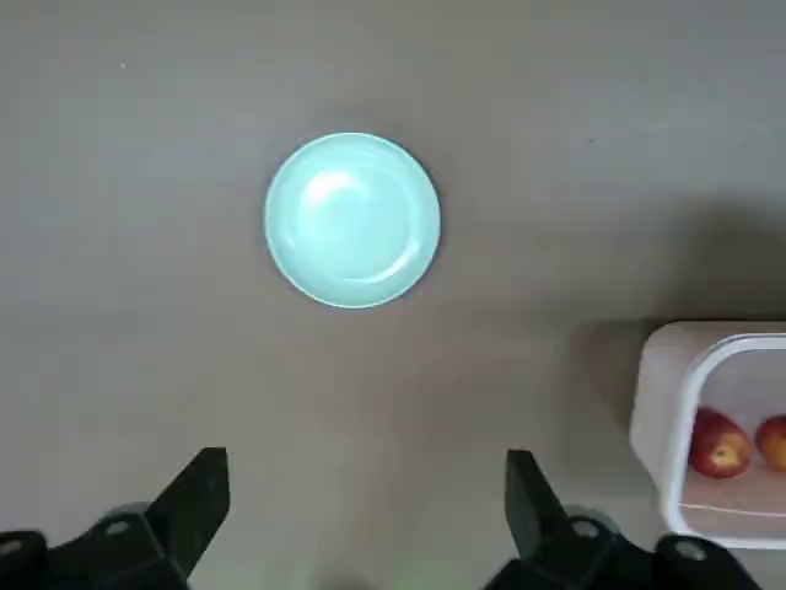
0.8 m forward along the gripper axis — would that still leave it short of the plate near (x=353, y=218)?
No.
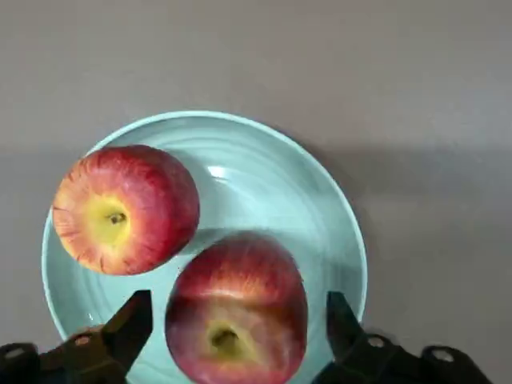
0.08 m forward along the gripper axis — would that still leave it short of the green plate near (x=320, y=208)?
No.
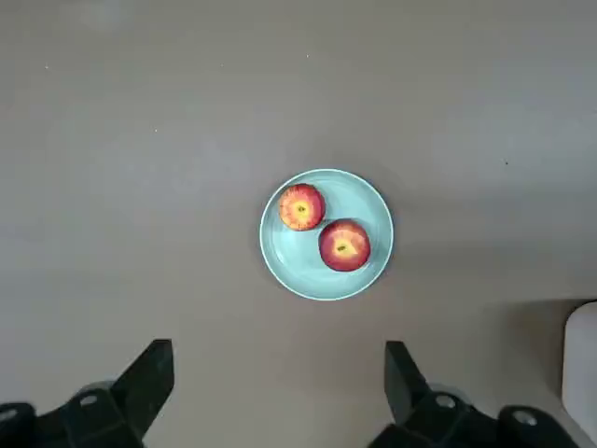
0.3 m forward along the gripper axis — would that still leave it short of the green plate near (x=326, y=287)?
Yes.
